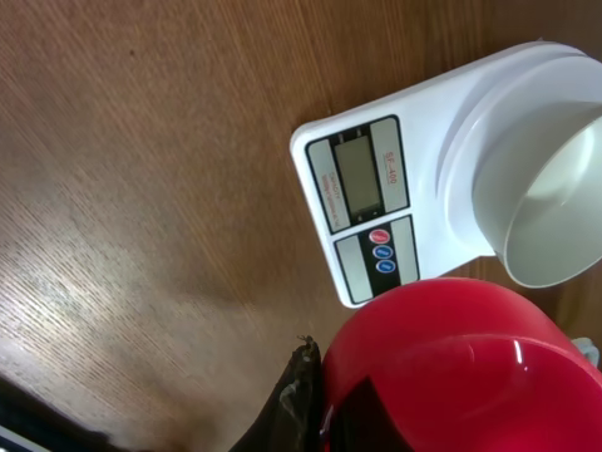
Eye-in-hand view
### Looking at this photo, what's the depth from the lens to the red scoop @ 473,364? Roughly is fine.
Around 98 mm.

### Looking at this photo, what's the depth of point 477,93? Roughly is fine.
Around 228 mm.

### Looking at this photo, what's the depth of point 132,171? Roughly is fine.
Around 219 mm.

